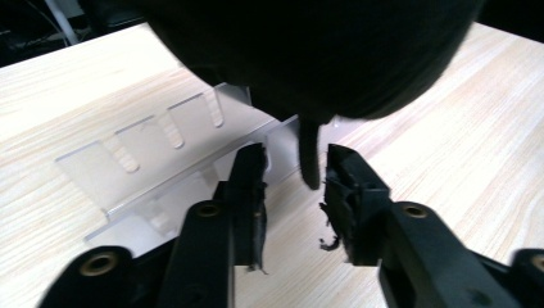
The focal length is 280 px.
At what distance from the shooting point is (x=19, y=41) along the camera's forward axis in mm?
1428

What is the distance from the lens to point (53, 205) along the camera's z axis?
0.757 feet

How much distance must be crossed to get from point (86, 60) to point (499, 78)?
1.734 ft

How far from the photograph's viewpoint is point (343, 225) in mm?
85

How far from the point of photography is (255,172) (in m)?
0.090

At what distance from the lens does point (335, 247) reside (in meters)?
0.204

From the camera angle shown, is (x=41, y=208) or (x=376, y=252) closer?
(x=376, y=252)

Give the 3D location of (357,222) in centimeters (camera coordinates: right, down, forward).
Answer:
(2.4, 1.9, 7.8)

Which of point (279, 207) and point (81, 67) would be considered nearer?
point (279, 207)

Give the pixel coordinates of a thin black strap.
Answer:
(309, 161)

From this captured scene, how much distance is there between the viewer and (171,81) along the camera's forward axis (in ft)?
1.115

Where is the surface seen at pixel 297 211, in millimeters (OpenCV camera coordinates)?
(20, 46, 224)

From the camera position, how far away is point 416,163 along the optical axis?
0.254m

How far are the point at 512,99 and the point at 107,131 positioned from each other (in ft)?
1.449

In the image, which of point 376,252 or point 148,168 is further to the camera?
point 148,168

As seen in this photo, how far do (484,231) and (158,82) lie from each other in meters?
0.358

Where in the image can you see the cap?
(308, 51)

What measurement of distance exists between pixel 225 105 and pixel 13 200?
19.7 centimetres

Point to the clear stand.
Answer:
(146, 161)

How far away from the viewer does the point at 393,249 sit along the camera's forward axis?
0.230ft
